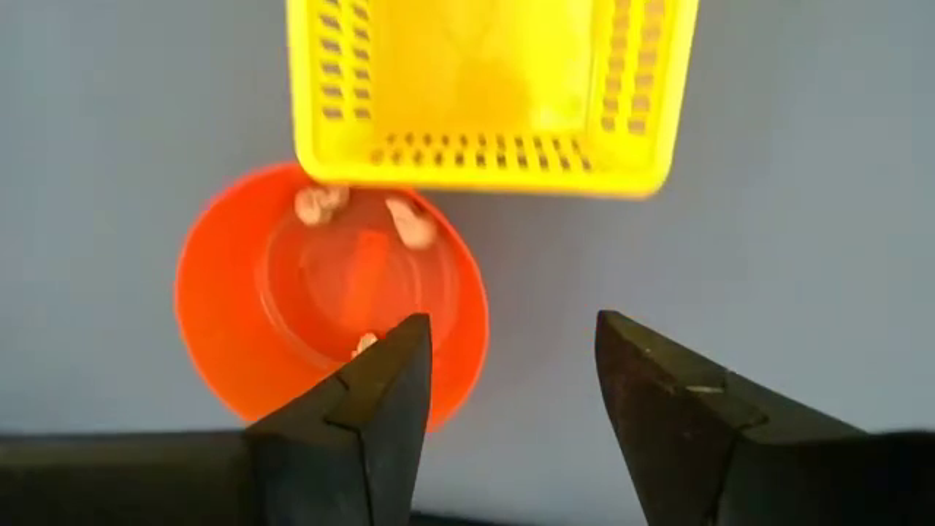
distance, fingertips to the orange bowl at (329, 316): 13.4 cm
